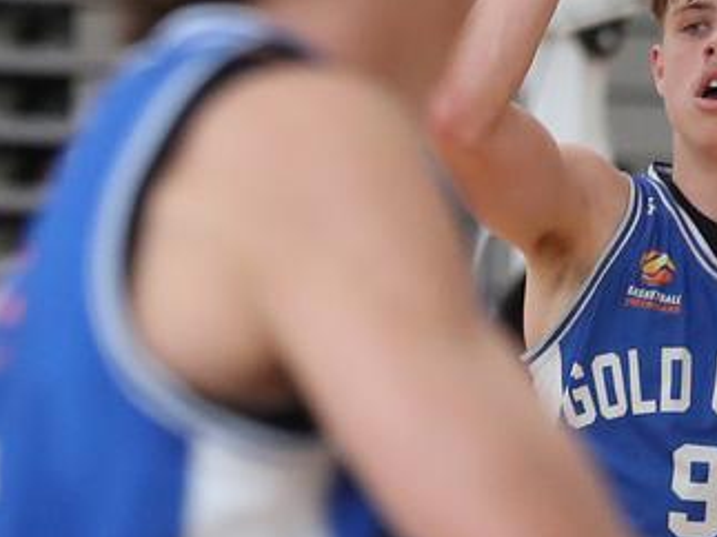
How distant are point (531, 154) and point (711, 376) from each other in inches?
17.2

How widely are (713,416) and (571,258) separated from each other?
423 millimetres

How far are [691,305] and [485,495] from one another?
5253mm

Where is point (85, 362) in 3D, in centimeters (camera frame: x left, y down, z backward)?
(17, 6, -325)

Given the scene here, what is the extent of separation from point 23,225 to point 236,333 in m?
24.5

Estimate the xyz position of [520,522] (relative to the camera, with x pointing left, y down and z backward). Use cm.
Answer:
(-9, 14, -295)

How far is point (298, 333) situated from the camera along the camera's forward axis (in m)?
3.02

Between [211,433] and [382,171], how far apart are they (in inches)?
8.6

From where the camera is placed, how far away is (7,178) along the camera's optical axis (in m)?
27.3

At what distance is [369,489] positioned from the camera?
307 centimetres

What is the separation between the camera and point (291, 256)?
303cm

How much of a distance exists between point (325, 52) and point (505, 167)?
463 cm

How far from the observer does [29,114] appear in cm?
2744

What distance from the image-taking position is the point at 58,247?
3.33 meters

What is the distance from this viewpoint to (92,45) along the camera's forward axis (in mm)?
27171

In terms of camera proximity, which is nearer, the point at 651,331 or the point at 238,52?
the point at 238,52

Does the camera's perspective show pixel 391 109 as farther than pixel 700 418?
No

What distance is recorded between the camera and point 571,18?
1691cm

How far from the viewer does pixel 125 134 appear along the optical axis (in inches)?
130

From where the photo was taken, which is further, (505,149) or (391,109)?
(505,149)

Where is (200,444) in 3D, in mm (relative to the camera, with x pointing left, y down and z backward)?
(95, 107, -3205)
